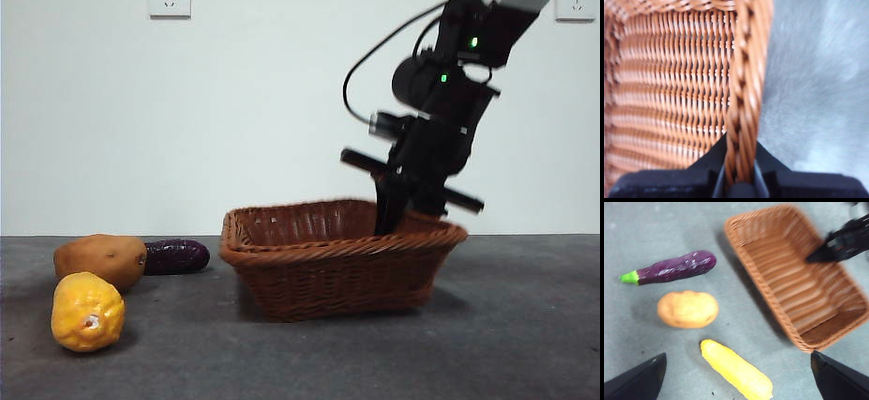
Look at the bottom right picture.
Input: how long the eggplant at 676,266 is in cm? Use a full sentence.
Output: The estimated length of the eggplant at 676,266 is 15.9 cm.
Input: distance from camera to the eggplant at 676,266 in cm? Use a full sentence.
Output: The camera's distance to the eggplant at 676,266 comes out to 37.8 cm.
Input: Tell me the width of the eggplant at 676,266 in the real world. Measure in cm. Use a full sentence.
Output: The physical width of the eggplant at 676,266 comes out to 3.8 cm.
